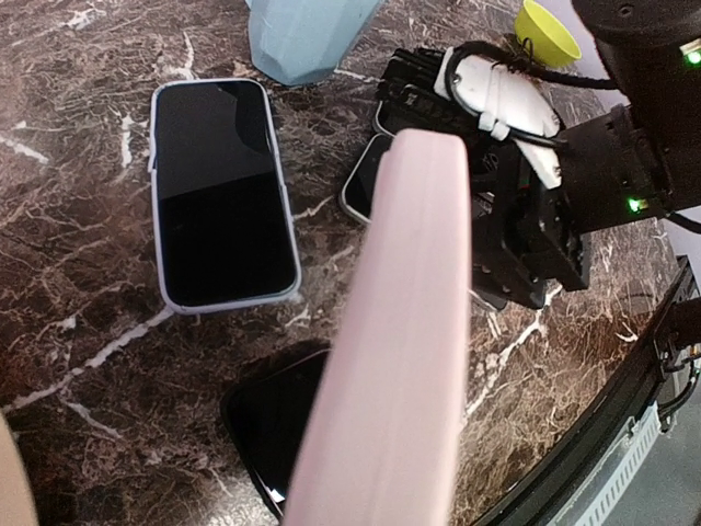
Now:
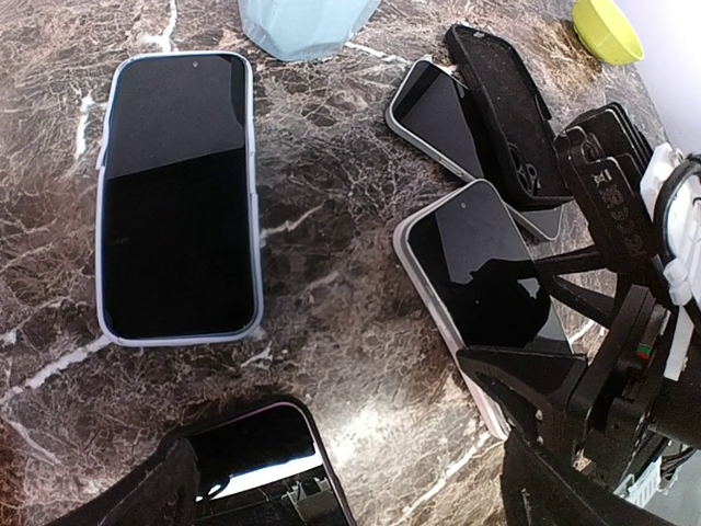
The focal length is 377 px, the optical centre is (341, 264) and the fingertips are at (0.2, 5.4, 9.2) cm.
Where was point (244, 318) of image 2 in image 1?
[289, 279]
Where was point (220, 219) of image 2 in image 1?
[259, 205]
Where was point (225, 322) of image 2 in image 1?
[274, 284]
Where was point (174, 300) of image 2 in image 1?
[229, 271]
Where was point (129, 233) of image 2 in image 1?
[183, 220]
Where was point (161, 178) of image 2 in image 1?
[205, 177]
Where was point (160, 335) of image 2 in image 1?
[219, 301]
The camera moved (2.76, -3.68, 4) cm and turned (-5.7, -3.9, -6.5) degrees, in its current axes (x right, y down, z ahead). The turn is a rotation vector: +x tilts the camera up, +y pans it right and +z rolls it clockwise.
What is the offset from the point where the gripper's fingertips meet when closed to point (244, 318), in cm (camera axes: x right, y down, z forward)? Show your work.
Same point in image 1: (289, 279)
Lens distortion: small
Without the rotation = (289, 279) rotated by (5.7, 3.9, 6.5) degrees = (316, 237)
Shift in y = 237 - 318 = -81 px
Pixels from centre = 237 - 264 = -27 px
Depth = (focal length * move down - pixels from centre * move ahead) / shift = (377 * (-3.68) - (-27) * 4) / (-81) = (-1387.36 - (-108)) / (-81) = -1279.36 / (-81) = 15.8 cm
Right of the camera = (x - centre x) * depth / focal length = (244 - 341) * 15.8 / 377 = -4.1 cm
Down from the camera = (y - centre y) * depth / focal length = (318 - 264) * 15.8 / 377 = 2.3 cm
From the fingertips = (right, down, depth) - fingertips = (-4.1, 2.3, 15.8) - (0.2, 5.4, 9.2) = (-4.3, -3.1, 6.6) cm
Is that point where the fingertips would close? no
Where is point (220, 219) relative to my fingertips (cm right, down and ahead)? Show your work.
Same point in image 1: (259, 205)
Lens distortion: small
Without the rotation = (259, 205) rotated by (5.7, 3.9, 6.5) degrees = (293, 159)
Shift in x = 293 - 220 = 73 px
Pixels from centre = 293 - 341 = -48 px
Depth = (focal length * move right - pixels from centre * move ahead) / shift = (377 * 2.76 - (-48) * 4) / 73 = (1040.52 - (-192)) / 73 = 1232.52 / 73 = 16.9 cm
Right of the camera: about -5.6 cm
Down from the camera: about -2.1 cm
From the fingertips = (right, down, depth) - fingertips = (-5.6, -2.1, 16.9) - (0.2, 5.4, 9.2) = (-5.8, -7.5, 7.7) cm
Is that point where the fingertips would close? no
